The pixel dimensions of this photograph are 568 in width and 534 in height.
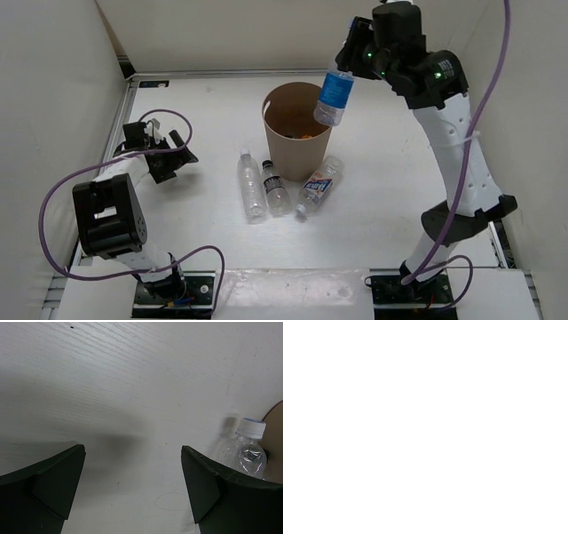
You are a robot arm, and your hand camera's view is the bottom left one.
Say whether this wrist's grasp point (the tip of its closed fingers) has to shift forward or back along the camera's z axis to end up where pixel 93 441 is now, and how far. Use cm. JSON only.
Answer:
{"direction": "forward", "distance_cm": 2.0}

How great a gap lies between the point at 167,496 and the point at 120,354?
202 millimetres

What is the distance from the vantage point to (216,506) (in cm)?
8.1

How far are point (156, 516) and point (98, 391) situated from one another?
205mm

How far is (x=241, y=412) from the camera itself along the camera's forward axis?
0.860 ft

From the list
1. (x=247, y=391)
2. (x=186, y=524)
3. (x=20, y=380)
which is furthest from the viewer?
(x=186, y=524)

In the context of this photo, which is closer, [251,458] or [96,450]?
[96,450]

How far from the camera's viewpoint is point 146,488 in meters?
0.23

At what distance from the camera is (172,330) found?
16.5 cm

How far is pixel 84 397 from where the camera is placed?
15.1 cm

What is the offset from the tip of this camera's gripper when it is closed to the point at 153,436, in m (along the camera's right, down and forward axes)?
(0.024, -0.009, 0.052)

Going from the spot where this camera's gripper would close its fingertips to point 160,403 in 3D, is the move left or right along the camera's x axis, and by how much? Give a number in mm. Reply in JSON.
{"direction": "right", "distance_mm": 30}

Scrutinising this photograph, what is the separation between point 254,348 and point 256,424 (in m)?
0.10

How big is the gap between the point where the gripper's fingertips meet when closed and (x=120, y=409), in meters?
0.04

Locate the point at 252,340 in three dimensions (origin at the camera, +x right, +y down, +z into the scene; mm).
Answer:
(145, -113, 219)

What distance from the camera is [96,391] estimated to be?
153 millimetres

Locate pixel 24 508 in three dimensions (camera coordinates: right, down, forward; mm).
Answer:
(-49, 34, 74)

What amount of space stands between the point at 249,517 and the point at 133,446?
0.14 meters

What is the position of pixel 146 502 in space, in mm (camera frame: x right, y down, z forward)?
(12, 101, 238)

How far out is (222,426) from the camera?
0.830ft

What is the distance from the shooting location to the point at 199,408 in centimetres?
21.8

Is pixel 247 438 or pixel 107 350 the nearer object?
pixel 107 350

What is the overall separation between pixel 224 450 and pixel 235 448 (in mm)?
18

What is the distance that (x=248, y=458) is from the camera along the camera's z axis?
0.23 meters

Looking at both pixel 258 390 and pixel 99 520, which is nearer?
pixel 99 520

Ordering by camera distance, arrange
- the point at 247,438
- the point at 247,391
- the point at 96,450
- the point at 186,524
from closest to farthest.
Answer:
the point at 96,450 → the point at 247,438 → the point at 247,391 → the point at 186,524
